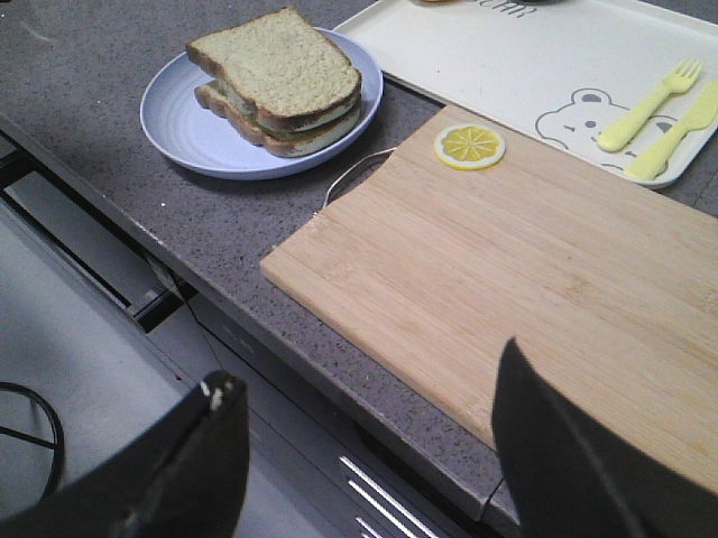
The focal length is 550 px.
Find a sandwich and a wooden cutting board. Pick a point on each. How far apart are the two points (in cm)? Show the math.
Sandwich: at (285, 86), depth ~ 47.3 cm
Wooden cutting board: at (432, 263), depth ~ 39.1 cm
Offset in the image plane ~ 18.9 cm
Depth offset = 47.3 - 39.1 = 8.2 cm
Total distance = sqrt(offset in the image plane**2 + depth offset**2) = sqrt(18.9**2 + 8.2**2) = 20.6 cm
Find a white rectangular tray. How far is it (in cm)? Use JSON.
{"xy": [552, 70], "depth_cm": 55.2}
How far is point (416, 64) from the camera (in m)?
0.575
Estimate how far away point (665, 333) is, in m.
0.344
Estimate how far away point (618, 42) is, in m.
0.574
